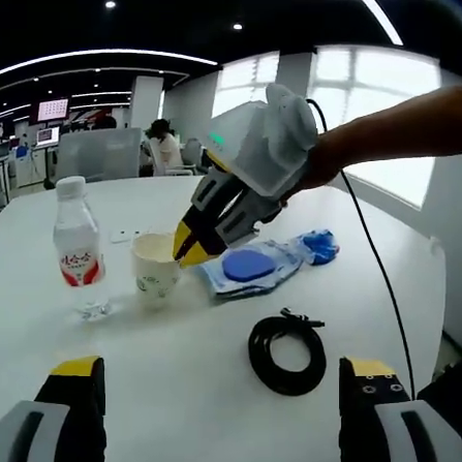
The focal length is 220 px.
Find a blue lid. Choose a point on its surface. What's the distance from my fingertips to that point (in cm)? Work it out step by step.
Where the fingertips would meet: at (230, 343), depth ≈ 12.4 cm
Blue lid: at (245, 265), depth ≈ 38.5 cm
Forward = object depth − fingertip depth = 38.5 − 12.4 = 26.1 cm
Right of the fingertips ≈ 2.2 cm
Down from the fingertips ≈ -3.9 cm
Total distance = √(forward² + right² + down²) = √(26.1² + 2.2² + (-3.9)²) = 26.5 cm
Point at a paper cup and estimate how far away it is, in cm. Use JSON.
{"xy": [155, 267], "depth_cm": 24.9}
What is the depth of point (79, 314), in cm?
24.8
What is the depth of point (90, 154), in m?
0.84
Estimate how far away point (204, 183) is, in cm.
24.2
